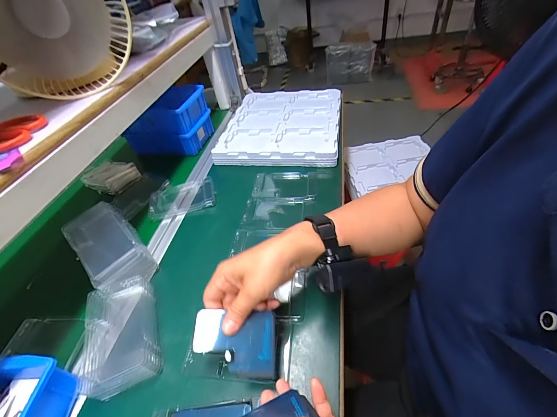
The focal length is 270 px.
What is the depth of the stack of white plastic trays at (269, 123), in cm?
69.7
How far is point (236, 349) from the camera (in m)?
0.295
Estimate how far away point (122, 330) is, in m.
0.332
